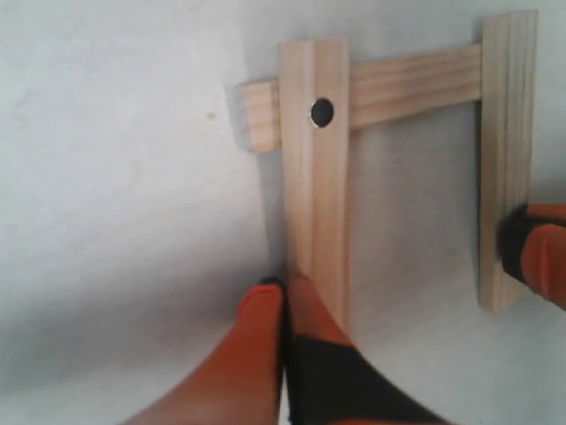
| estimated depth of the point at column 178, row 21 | 4 inches |
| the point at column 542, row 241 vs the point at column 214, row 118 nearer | The point at column 214, row 118 |
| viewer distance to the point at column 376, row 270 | 6 inches |
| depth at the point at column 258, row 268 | 5 inches |
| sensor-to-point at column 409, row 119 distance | 6 inches |
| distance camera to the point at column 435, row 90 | 5 inches |
